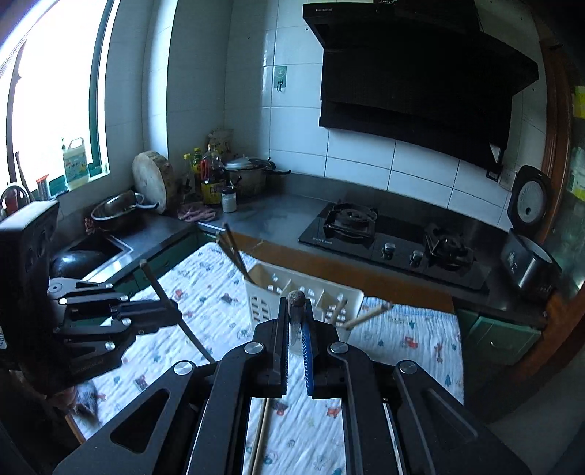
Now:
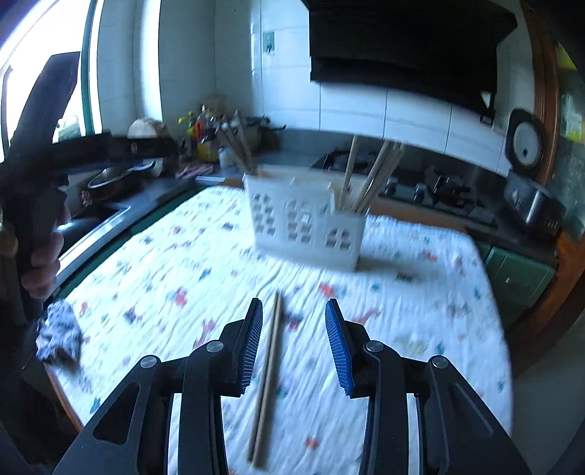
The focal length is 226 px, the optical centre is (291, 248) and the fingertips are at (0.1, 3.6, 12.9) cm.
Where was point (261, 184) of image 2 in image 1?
[258, 288]
